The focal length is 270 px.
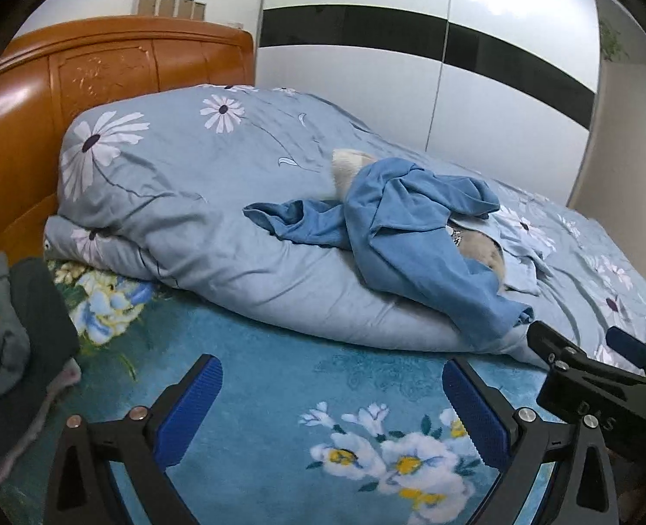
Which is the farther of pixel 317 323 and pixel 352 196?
pixel 352 196

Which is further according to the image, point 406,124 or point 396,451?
point 406,124

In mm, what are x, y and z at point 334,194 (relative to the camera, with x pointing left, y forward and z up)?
(-25, 581, 152)

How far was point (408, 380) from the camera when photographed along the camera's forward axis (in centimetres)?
25.9

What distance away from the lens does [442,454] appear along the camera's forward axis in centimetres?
19.0

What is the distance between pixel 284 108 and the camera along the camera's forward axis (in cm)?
73.7

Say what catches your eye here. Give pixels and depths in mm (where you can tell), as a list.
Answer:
- crumpled blue garment (404, 242): 302 mm
- cream furry garment (483, 255): 294 mm
- bunched grey-blue floral duvet (186, 215): 324 mm
- wooden headboard (66, 90)
- teal floral bedsheet (281, 389): 246 mm

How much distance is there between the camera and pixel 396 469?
18.2cm

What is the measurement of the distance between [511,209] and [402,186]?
1.834ft

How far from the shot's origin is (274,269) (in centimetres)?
31.5

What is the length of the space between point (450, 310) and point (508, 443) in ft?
0.753

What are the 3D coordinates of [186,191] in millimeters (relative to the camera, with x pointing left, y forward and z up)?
(230, 397, 122)

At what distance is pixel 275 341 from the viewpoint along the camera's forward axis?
0.293 metres

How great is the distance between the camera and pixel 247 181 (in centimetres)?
56.1

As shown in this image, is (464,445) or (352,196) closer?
(464,445)

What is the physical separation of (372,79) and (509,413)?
147.7cm

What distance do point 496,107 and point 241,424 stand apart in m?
1.597

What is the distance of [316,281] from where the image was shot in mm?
312
